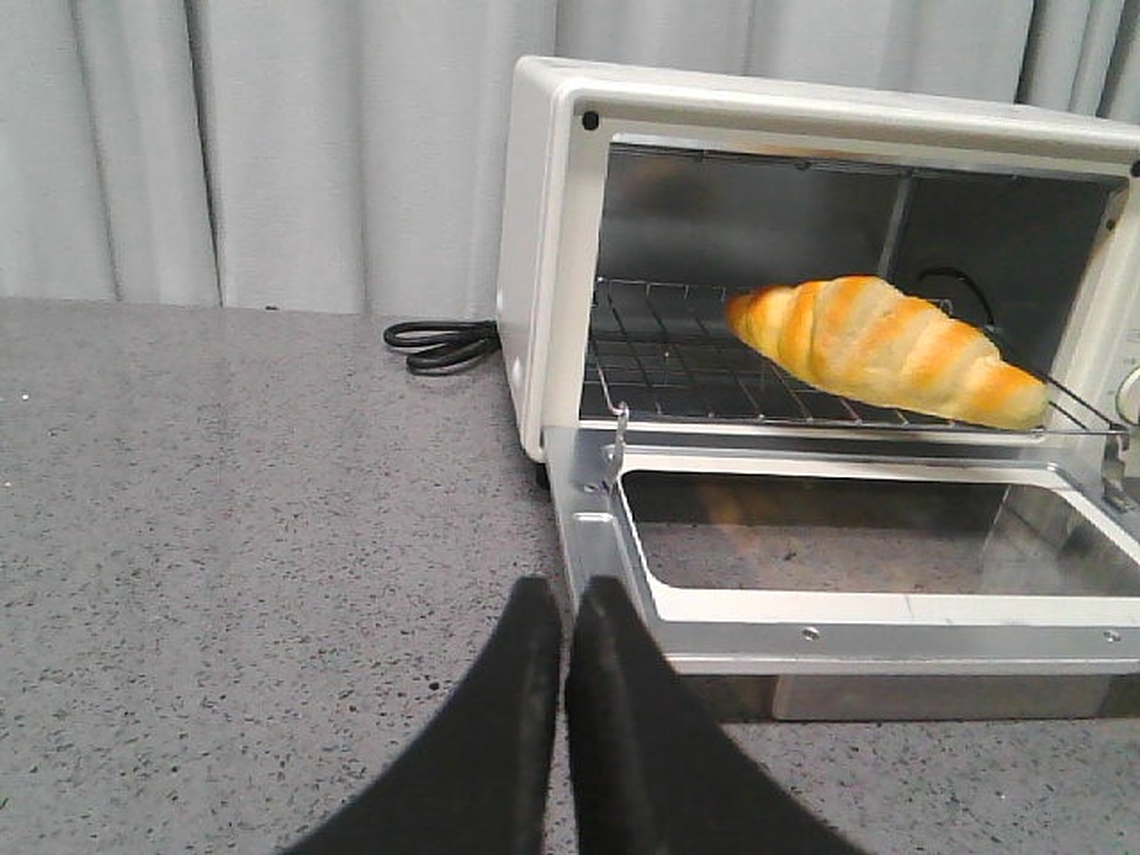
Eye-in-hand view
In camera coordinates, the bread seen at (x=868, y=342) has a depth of 400mm.
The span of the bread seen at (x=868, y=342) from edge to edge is 52mm.
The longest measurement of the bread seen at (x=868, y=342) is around 152mm.
